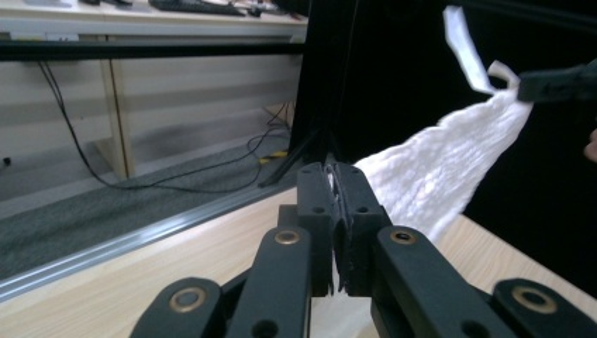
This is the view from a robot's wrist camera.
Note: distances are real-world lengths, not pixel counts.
distance the point at (75,89) and the point at (230,35)
About 24.2 inches apart.
Find the distance between the point at (30,140) and the point at (431,99).
Approximately 59.1 inches.
Please tell me whether the point at (431,99) or the point at (148,288) is farther from the camera.
Probably the point at (431,99).
Give me the depth of the point at (75,89).
The point at (75,89) sits about 44.9 inches away.
Could you figure out which of the point at (124,154) and the point at (230,35) is farther away?
It's the point at (124,154).
